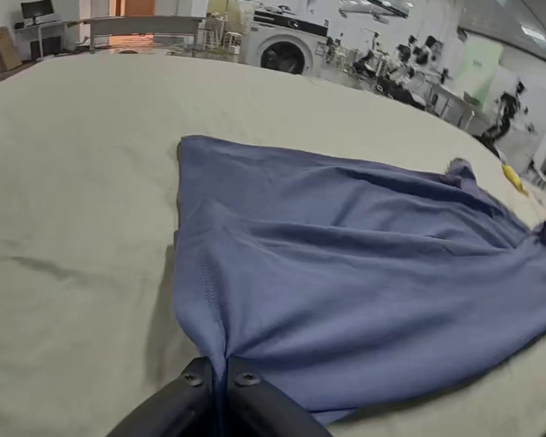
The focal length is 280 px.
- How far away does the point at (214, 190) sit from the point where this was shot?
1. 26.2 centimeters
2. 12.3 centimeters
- 1
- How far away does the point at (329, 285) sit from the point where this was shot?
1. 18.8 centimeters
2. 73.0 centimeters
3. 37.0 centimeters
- 1
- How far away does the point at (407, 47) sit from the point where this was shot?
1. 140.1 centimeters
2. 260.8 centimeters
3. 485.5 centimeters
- 3
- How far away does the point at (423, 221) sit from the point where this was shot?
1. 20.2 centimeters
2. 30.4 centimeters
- 2
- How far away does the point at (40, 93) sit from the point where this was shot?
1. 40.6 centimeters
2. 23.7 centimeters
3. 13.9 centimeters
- 1
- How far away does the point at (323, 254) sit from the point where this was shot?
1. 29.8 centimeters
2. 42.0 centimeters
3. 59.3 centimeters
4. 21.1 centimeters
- 4
